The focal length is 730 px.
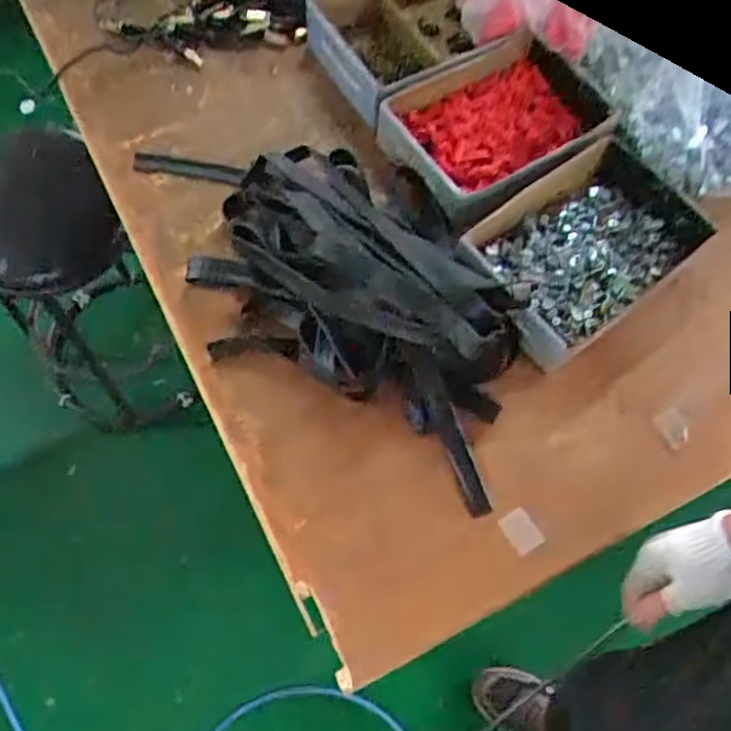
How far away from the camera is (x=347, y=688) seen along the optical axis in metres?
0.65

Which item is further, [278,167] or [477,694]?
[477,694]

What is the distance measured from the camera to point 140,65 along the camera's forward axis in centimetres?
91.0

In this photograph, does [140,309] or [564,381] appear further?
[140,309]

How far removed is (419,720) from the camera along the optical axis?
134.6 centimetres

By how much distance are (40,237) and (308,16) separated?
69.0cm

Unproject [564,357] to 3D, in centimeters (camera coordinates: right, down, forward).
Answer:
(20.2, -0.8, 73.8)

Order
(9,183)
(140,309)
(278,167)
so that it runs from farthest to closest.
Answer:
(140,309)
(9,183)
(278,167)

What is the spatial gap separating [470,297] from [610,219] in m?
0.23

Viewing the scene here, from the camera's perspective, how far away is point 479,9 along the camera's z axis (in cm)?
80.6

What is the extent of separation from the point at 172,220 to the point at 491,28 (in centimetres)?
41.2

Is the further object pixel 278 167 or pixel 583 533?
pixel 278 167

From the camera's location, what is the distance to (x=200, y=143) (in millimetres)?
888

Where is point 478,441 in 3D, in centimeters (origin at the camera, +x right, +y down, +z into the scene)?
(11.3, 7.6, 73.0)

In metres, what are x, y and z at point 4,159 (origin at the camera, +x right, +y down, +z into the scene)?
(-0.563, -0.321, 1.134)

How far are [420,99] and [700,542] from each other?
21.47 inches

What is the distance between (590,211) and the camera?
0.80 metres

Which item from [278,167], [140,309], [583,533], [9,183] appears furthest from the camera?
[140,309]

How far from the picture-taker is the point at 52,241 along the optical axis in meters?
1.30

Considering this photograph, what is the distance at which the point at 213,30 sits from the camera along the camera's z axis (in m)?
0.90

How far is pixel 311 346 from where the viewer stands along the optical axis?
735mm

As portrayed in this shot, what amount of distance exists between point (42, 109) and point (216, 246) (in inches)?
38.79

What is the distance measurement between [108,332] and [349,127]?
0.78 metres
